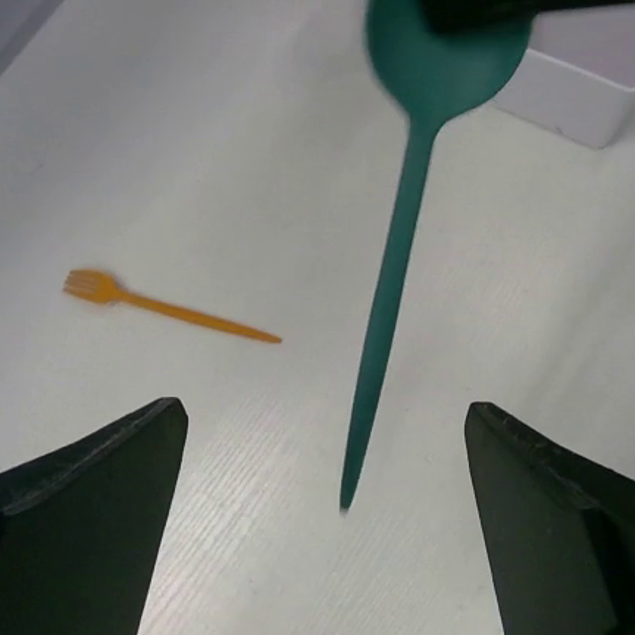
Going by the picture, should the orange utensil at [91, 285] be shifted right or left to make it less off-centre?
right

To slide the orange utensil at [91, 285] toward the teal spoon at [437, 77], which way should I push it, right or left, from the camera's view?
right

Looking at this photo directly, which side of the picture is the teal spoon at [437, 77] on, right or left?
right

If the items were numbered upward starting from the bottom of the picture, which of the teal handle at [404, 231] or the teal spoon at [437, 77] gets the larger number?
the teal spoon

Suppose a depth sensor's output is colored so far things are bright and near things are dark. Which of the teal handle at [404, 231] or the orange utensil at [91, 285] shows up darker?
the teal handle

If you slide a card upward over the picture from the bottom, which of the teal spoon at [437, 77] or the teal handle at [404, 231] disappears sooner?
the teal handle

